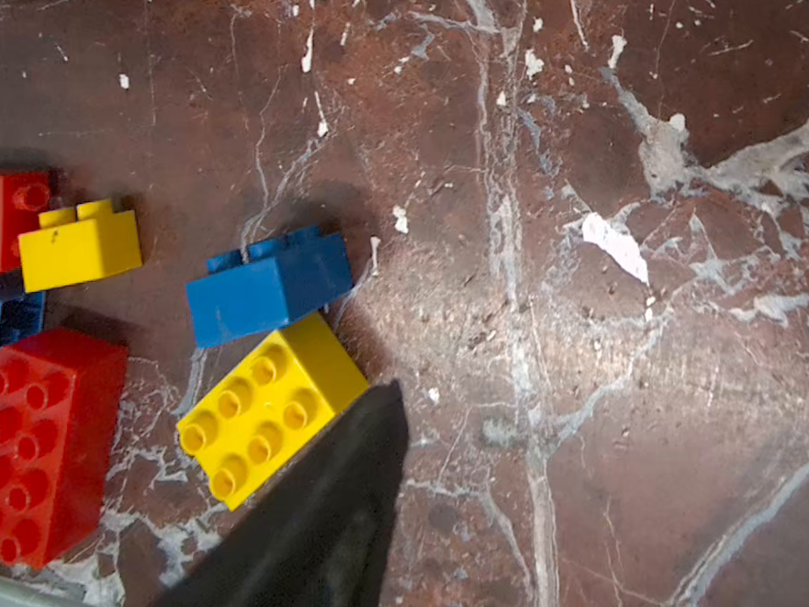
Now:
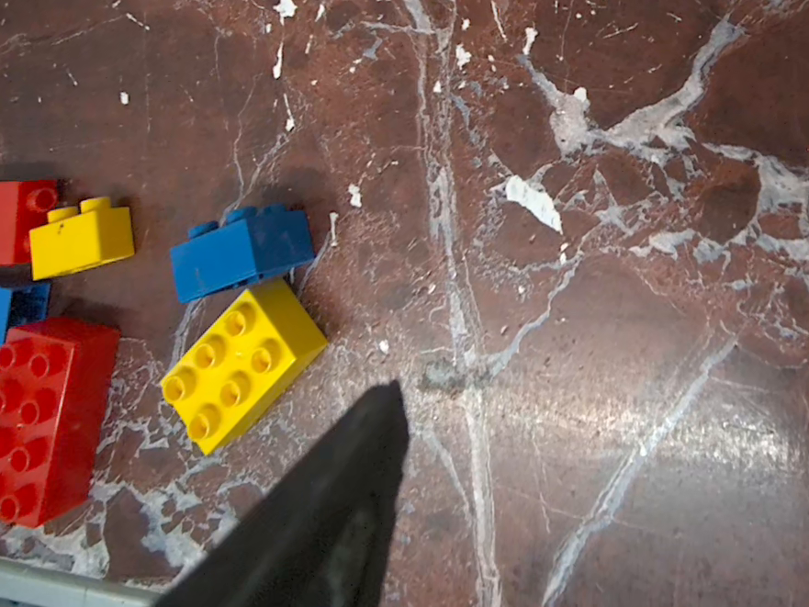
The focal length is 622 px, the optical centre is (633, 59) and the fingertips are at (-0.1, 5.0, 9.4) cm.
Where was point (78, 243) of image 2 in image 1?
[76, 253]
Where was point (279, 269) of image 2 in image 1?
[313, 307]
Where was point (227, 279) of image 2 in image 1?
[253, 327]
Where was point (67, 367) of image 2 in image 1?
[68, 398]
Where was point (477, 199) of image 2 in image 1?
[547, 237]
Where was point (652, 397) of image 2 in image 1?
[748, 481]
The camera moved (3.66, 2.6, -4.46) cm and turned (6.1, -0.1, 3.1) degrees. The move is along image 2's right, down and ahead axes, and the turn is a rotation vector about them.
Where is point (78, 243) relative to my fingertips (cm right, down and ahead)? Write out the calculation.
In image 1: (76, 253)
Lens distortion: small
Without the rotation = (76, 253) rotated by (-6.1, 0.1, -3.1) degrees = (68, 360)
Shift in y = 360 - 243 = 117 px
Pixels from centre = 360 - 59 = 301 px
Depth = (focal length * move down - pixels from centre * move ahead) / shift = (622 * 2.6 - 301 * (-4.46)) / 117 = (1617.2 - (-1342.46)) / 117 = 2959.66 / 117 = 25.3 cm
Right of the camera ≈ -22.6 cm
Down from the camera ≈ 7.0 cm
From the fingertips = (right, down, depth) - fingertips = (-22.6, 7.0, 25.3) - (-0.1, 5.0, 9.4) = (-22.5, 2.0, 15.9) cm
If I closed now, would that point be between the fingertips? no
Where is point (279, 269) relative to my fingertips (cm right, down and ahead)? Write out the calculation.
In image 1: (313, 307)
Lens distortion: small
Without the rotation = (313, 307) rotated by (-6.1, 0.1, -3.1) degrees = (314, 405)
Shift in y = 405 - 269 = 136 px
Pixels from centre = 405 - 59 = 346 px
Depth = (focal length * move down - pixels from centre * move ahead) / shift = (622 * 2.6 - 346 * (-4.46)) / 136 = (1617.2 - (-1543.16)) / 136 = 3160.36 / 136 = 23.2 cm
Right of the camera ≈ -13.2 cm
Down from the camera ≈ 7.3 cm
From the fingertips = (right, down, depth) - fingertips = (-13.2, 7.3, 23.2) - (-0.1, 5.0, 9.4) = (-13.1, 2.3, 13.8) cm
If I closed now, would that point be between the fingertips? no
